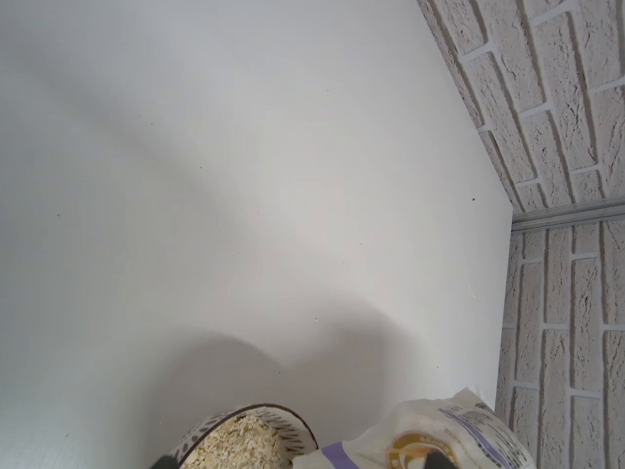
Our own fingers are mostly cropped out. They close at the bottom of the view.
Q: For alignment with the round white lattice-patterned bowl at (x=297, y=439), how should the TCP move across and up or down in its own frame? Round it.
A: 1 cm to the left / 10 cm down.
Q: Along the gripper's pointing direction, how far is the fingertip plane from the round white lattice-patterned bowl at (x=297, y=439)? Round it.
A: 8 cm.
